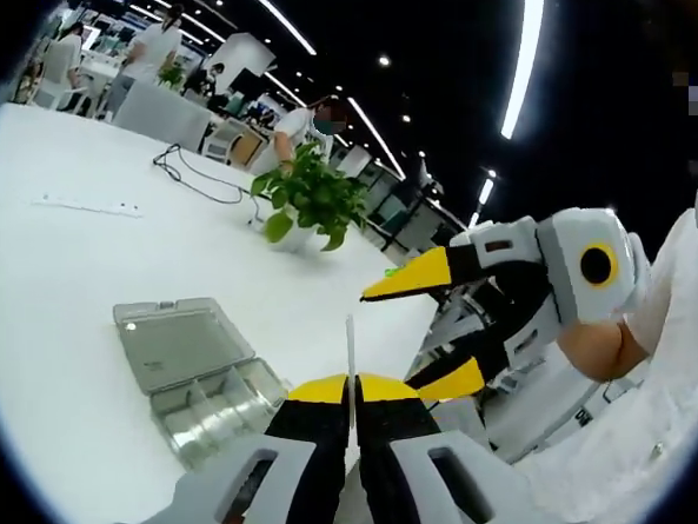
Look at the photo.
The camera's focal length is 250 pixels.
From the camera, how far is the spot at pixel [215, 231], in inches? 21 inches
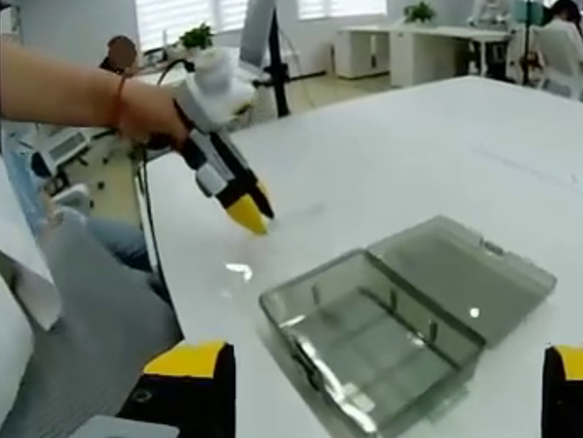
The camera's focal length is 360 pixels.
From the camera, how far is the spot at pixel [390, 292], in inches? 13 inches
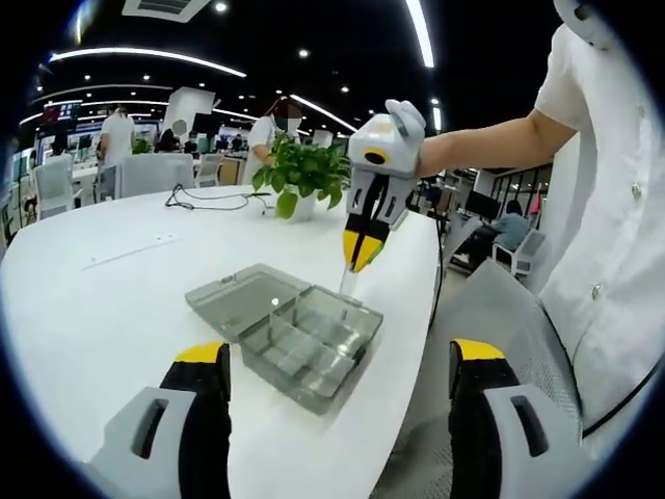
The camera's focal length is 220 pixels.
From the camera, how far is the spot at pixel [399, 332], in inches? 13 inches
